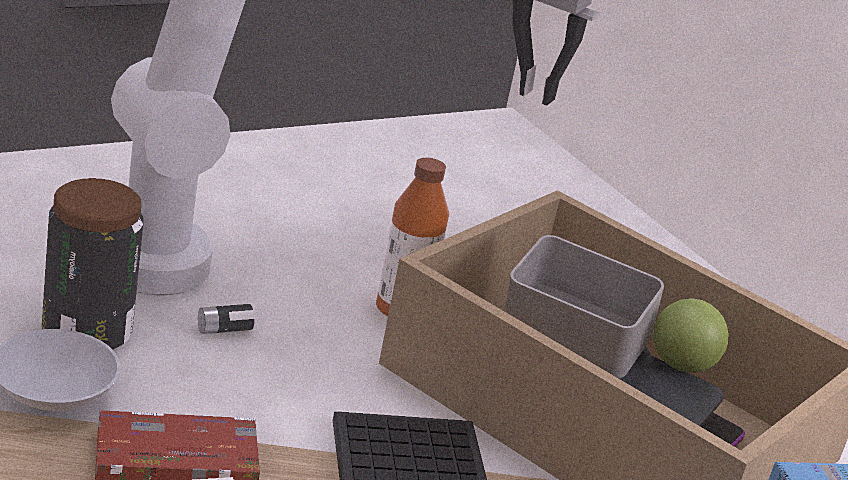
depth of the bin near (589, 292): 1.47 meters
closest between point (110, 94) and the box near (175, 447): the box near (175, 447)
3D dist the bin near (589, 292) to point (424, 367): 0.19 meters
